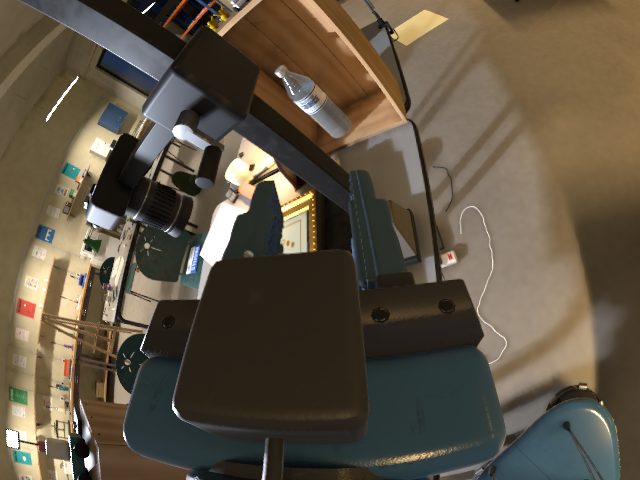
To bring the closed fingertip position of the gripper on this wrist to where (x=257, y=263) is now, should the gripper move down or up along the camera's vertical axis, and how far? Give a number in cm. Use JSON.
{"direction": "down", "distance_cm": 2.9}

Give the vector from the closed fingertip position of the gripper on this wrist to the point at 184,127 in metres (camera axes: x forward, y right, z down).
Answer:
(0.056, -0.115, -0.073)

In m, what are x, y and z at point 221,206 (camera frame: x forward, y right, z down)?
(1.218, -0.446, -0.152)

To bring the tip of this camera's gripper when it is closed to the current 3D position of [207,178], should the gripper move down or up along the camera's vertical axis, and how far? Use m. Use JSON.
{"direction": "up", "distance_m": 0.027}

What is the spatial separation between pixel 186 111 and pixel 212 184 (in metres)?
0.07

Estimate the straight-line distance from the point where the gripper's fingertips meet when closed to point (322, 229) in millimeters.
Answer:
548

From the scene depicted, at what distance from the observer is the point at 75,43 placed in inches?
139.99

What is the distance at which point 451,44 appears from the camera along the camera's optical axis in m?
1.64

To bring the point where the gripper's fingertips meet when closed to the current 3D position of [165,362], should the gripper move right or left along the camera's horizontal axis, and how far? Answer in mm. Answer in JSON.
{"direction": "left", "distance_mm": 39}

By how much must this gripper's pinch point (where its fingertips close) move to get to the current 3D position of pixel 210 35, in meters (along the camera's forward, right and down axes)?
(0.063, -0.109, -0.184)

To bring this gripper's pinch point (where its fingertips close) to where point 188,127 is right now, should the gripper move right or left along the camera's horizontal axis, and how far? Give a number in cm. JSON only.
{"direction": "left", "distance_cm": 11.1}

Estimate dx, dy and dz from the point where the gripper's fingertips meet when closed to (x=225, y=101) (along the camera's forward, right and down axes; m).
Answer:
(0.064, -0.081, -0.099)

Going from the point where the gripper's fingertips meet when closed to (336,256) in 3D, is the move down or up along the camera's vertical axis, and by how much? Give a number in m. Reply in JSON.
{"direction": "down", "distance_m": 0.028}

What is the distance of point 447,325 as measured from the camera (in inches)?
2.46

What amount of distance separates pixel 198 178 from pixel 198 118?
0.197 feet

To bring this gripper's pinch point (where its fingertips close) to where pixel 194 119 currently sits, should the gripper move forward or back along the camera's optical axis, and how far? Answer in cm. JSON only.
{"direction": "forward", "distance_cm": 6.3}

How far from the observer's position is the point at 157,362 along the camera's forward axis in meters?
0.06

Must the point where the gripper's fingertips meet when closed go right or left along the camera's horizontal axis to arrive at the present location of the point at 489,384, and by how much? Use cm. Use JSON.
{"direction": "right", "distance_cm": 4.1}

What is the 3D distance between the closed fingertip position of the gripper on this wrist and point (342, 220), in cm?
54.2

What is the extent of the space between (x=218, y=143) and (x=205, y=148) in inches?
0.52
